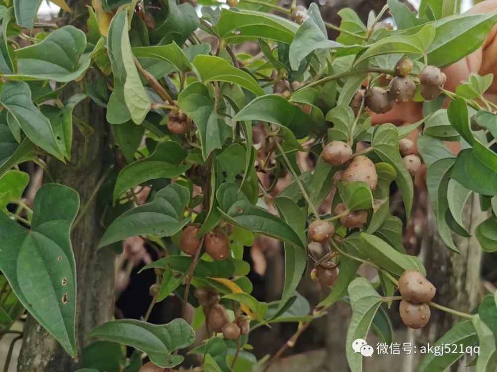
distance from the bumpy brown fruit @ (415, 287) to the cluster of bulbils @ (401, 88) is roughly 3.7in
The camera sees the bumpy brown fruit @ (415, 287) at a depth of 14.3in.
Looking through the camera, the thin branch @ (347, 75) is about 15.4in away.
